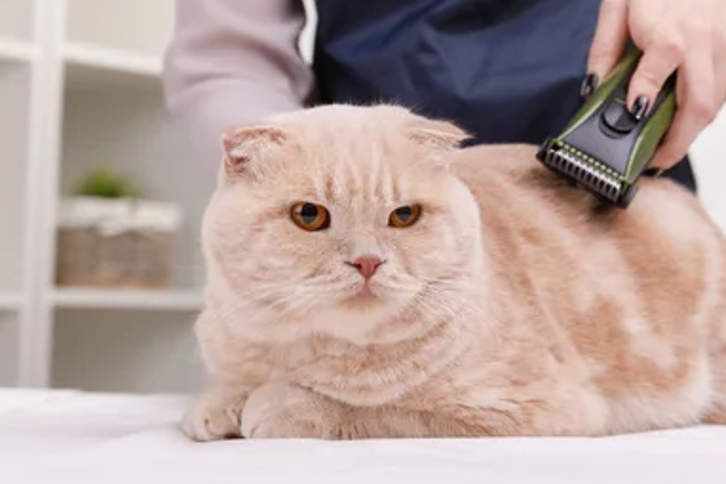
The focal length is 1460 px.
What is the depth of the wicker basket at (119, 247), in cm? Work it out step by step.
Edge pixels: (57, 241), (174, 241)
True size ≈ 18.4 cm
Apparent size = 174 - 57 = 117 px
Depth = focal length * true size / apparent size = 1460 * 18.4 / 117 = 229.6 cm
